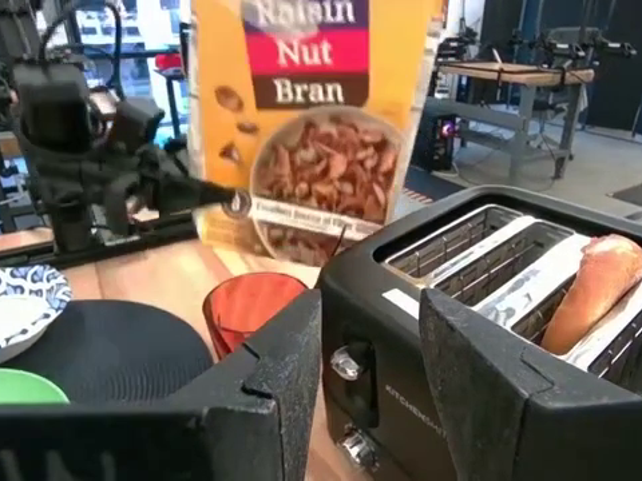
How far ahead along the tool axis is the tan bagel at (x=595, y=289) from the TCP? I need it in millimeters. Around 131 millimeters
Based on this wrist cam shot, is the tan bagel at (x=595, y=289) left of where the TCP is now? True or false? False
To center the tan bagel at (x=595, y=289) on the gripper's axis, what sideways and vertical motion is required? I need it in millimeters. Right by 141 millimeters, then down by 62 millimeters
